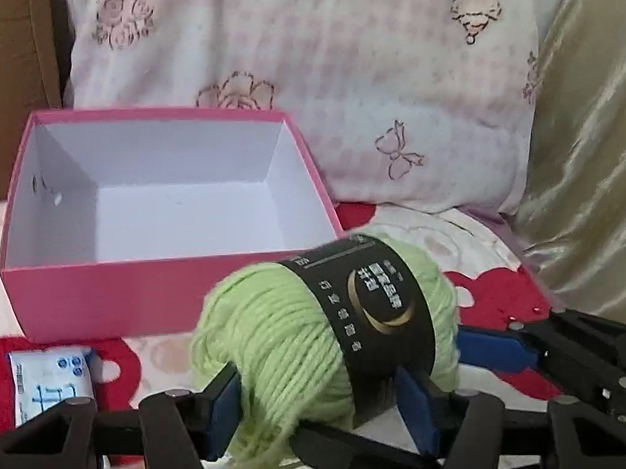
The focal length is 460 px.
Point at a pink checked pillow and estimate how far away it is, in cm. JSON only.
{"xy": [315, 30], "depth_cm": 46.9}
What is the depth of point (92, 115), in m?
0.41
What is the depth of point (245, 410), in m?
0.14
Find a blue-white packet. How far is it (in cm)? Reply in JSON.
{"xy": [53, 383], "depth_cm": 31.5}
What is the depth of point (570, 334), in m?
0.18
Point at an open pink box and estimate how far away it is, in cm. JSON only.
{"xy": [169, 206], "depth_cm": 49.9}
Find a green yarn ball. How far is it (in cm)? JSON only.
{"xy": [309, 340], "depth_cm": 13.8}
